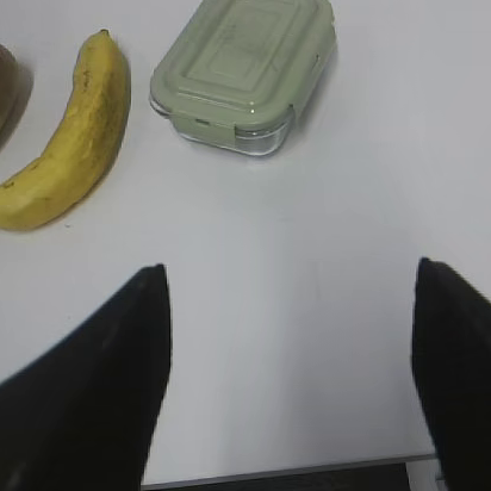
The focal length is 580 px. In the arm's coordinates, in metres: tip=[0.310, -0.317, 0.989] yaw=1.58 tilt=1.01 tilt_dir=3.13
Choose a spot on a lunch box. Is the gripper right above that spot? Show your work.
Lunch box: pixel (247, 62)
Where the gripper would land: (273, 467)
Offset right in the image ≈ -0.018 m
Offset up in the image ≈ 0.242 m
Image right, in the arm's axes = (cos(yaw), sin(yaw)) = (cos(1.58), sin(1.58)) = (-0.009, 1.000)
Image up, in the arm's axes = (-sin(yaw), cos(yaw)) = (-1.000, -0.009)
Move = offset right × image right + offset up × image up = -0.018 × (-0.009, 1.000) + 0.242 × (-1.000, -0.009) = (-0.242, -0.020) m
Target = tip + move = (0.310, -0.317) + (-0.242, -0.020) = (0.068, -0.337) m
Length of the move = √((-0.242)² + (-0.020)²) = 0.243 m
Lined up (within 0.02 m)? 0.243 ≥ 0.02, so no
